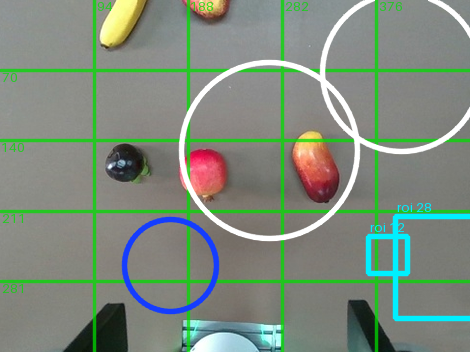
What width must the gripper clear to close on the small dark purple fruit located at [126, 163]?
about 61 mm
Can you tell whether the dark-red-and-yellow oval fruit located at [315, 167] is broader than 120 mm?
no
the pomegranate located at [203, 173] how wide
about 78 mm
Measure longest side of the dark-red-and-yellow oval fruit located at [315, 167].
about 119 mm
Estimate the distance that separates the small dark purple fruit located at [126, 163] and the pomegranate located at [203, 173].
about 127 mm
